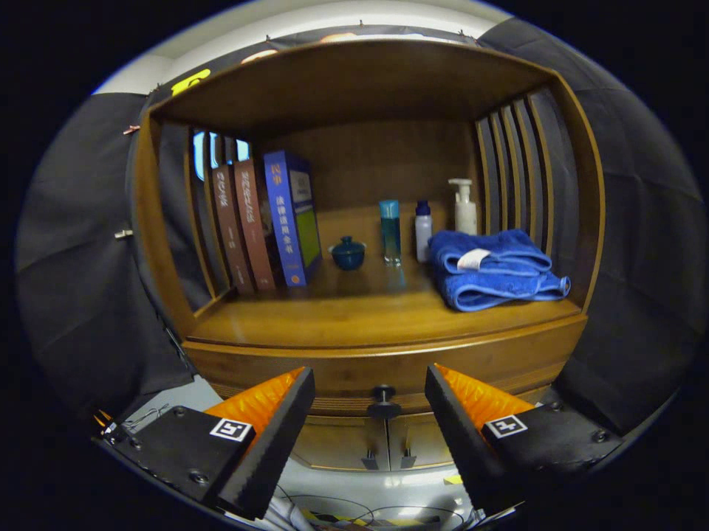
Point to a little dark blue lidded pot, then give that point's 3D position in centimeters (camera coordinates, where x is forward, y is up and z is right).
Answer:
(348, 253), at (49.6, 2.9, -1.3)

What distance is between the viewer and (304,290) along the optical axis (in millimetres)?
448

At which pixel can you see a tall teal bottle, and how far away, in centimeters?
[390,230], 48.8 centimeters

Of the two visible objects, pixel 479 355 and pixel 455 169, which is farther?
pixel 455 169

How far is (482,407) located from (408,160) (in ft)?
1.90

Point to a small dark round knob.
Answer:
[382, 402]

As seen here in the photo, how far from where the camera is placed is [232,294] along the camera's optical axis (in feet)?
1.47

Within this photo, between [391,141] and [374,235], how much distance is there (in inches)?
10.82

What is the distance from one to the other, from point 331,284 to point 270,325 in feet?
0.53

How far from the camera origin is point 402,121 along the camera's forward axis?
0.48 meters

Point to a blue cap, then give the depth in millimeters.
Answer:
[423, 209], 473 millimeters

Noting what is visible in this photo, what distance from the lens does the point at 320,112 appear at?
1.332 feet

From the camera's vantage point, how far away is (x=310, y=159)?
536 mm

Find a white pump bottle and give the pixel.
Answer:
(464, 208)

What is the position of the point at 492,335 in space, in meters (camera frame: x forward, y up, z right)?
(0.250, -0.097, 0.168)

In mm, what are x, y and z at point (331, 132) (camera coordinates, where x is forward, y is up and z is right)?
(505, 373, -59)

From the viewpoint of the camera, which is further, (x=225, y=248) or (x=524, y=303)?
(x=225, y=248)

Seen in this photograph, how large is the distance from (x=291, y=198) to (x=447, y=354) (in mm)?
373

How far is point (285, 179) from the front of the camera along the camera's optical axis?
39.1cm

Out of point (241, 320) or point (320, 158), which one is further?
point (320, 158)

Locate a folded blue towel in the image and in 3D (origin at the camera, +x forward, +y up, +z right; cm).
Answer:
[492, 269], at (31.4, -0.5, 20.1)

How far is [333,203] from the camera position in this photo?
574mm

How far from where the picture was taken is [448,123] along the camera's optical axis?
0.47 metres
